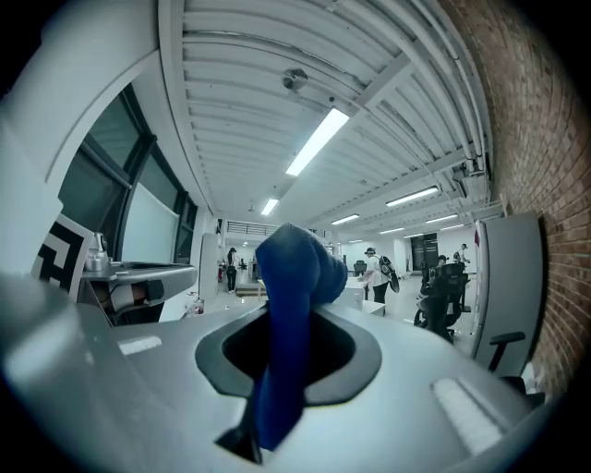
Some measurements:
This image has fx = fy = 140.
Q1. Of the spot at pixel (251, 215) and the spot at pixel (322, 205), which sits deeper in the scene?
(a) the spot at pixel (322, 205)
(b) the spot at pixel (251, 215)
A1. b

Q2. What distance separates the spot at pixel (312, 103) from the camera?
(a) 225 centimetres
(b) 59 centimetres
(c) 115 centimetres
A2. c

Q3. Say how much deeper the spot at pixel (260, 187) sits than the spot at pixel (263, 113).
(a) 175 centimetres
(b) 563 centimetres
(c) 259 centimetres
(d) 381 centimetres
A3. a

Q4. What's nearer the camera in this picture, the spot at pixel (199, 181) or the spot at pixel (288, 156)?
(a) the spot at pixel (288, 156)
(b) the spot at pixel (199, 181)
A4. a

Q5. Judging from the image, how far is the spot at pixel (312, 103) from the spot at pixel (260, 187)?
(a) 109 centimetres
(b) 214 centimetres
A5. b

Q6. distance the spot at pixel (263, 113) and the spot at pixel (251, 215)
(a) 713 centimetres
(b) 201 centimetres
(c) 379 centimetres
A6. c

